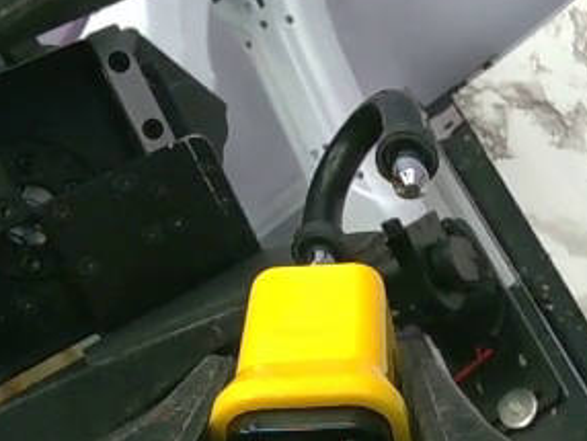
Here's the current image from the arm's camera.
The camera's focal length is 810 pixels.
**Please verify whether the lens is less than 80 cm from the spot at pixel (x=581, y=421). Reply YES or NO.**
YES

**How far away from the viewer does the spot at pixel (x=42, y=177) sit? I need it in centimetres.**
approx. 20.4 cm

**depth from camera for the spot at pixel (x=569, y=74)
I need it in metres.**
approx. 0.698 m

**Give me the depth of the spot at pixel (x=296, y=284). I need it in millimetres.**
approx. 133 mm

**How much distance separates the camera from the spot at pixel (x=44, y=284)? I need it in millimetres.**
approx. 197 mm

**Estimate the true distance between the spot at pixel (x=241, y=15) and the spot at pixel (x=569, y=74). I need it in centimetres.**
approx. 32.3 cm

